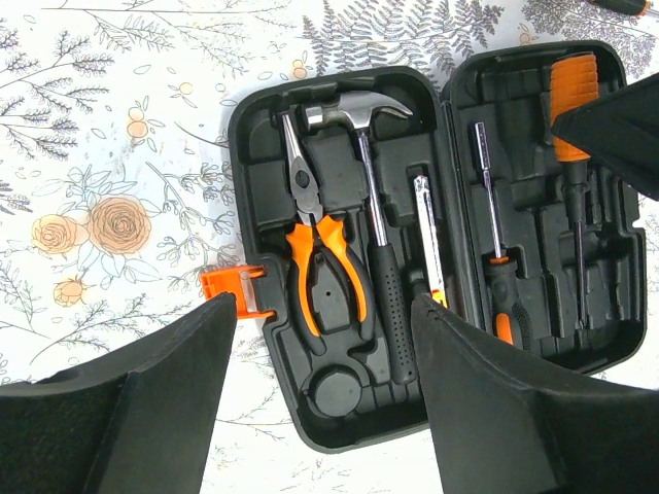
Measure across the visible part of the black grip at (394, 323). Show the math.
True size: about 10.3 cm
Edges: (380, 247), (406, 382)
Size in the image = sqrt((406 - 380)^2 + (382 - 247)^2) = 137 px
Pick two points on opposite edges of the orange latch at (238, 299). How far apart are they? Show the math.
True size: about 3.5 cm
Edges: (232, 268), (242, 318)
Size in the image = sqrt((242 - 232)^2 + (318 - 268)^2) = 51 px
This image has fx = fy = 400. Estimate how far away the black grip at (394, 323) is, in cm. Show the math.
Distance = focal length * true size / size in the image = 400 * 10.3 / 137 = 30.1 cm
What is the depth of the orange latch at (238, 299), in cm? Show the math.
Distance = focal length * true size / size in the image = 400 * 3.5 / 51 = 27.5 cm
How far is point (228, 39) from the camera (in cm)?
26.8
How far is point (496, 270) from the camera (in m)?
0.29
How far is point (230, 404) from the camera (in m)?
0.29
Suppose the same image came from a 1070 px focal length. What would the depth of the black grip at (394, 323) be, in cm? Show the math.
Distance = focal length * true size / size in the image = 1070 * 10.3 / 137 = 80.4 cm
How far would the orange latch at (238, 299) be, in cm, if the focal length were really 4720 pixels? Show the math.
Distance = focal length * true size / size in the image = 4720 * 3.5 / 51 = 323.9 cm
